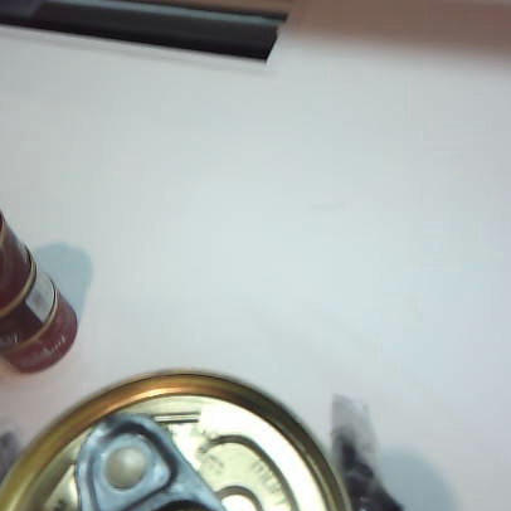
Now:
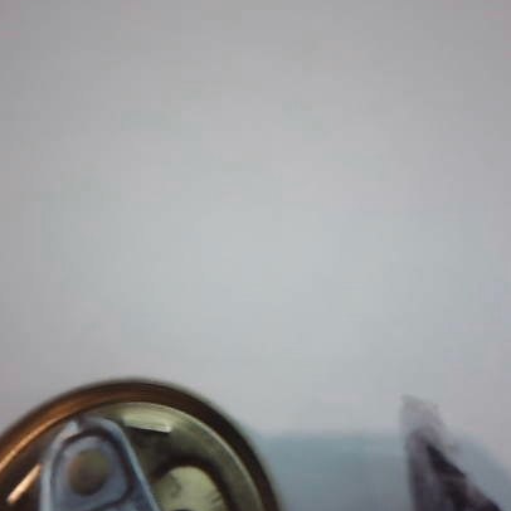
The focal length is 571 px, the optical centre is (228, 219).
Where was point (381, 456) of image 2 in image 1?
out of view
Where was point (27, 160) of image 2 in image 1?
hidden
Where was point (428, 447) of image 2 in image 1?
on the gripper
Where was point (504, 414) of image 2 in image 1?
out of view
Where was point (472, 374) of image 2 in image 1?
out of view
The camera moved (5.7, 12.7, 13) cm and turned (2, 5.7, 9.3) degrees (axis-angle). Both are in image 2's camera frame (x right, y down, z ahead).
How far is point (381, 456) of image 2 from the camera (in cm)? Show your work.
In image 1: out of view, so can't triangulate
Depth ≈ 12.2 cm
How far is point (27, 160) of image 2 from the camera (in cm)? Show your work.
In image 1: hidden, so can't triangulate
Depth ≈ 18.9 cm
